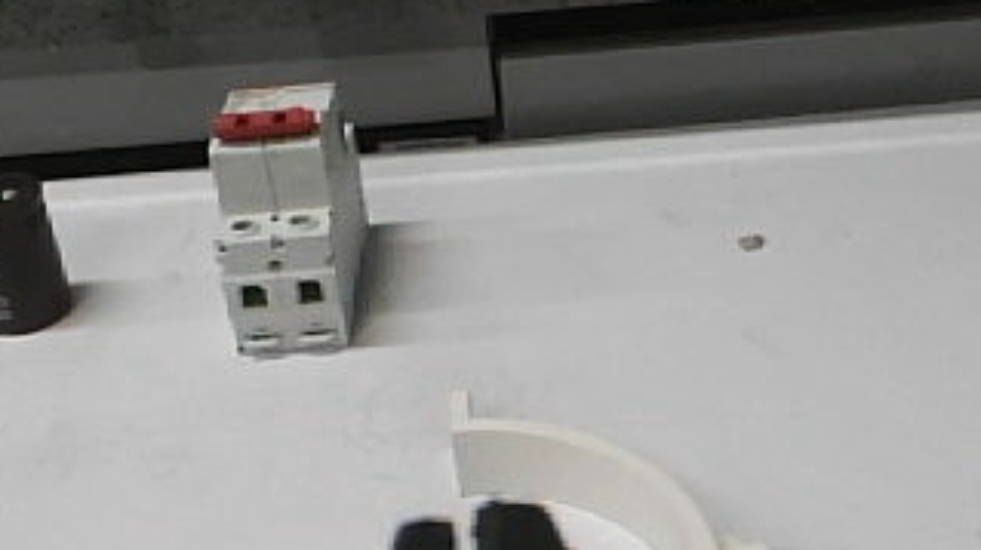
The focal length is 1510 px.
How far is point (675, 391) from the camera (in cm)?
43.6
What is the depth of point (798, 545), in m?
0.38
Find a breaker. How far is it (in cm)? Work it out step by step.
Pixel: (290, 244)
Opposite edges: (281, 86), (299, 350)
Span in the image = sqrt((299 - 281)^2 + (350 - 86)^2) = 265 px
Real span: about 8.4 cm
Depth = focal length * real span / span in the image = 1510 * 8.4 / 265 = 47.9 cm
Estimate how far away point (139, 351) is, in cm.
48.4
